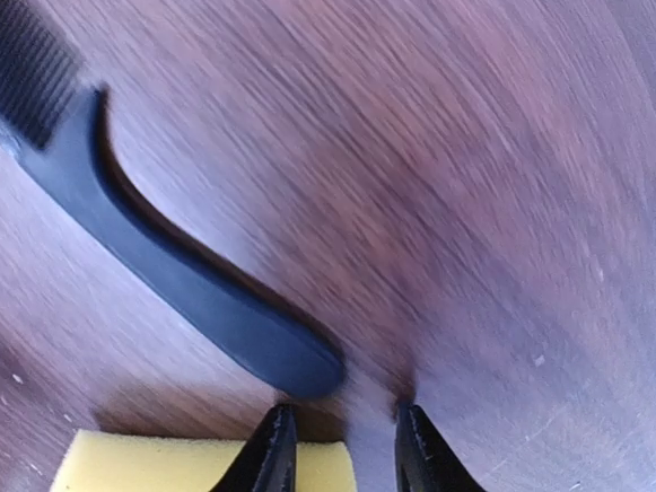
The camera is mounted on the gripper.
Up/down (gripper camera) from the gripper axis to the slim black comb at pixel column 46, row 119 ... up
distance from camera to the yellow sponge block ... 77 mm
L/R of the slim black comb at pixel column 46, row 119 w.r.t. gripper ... left
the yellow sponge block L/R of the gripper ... left
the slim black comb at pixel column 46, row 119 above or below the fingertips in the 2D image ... above
